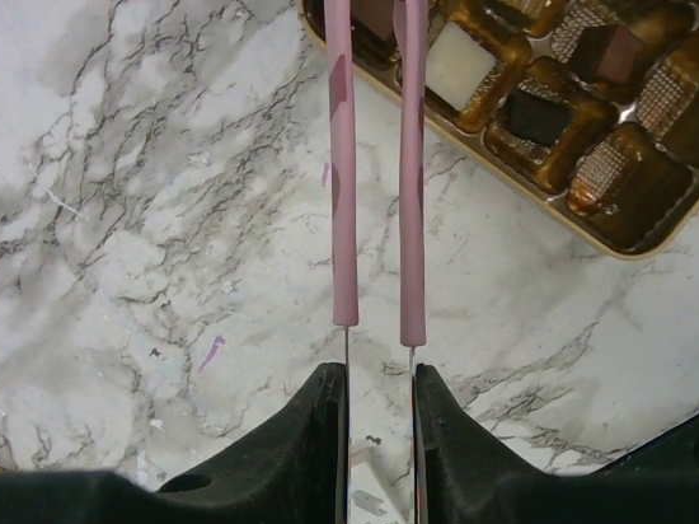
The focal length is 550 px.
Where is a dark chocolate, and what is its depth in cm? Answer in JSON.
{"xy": [535, 117], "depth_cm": 24.2}
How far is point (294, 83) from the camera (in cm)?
27.1
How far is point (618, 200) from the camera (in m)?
0.269
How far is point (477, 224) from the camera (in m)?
0.288
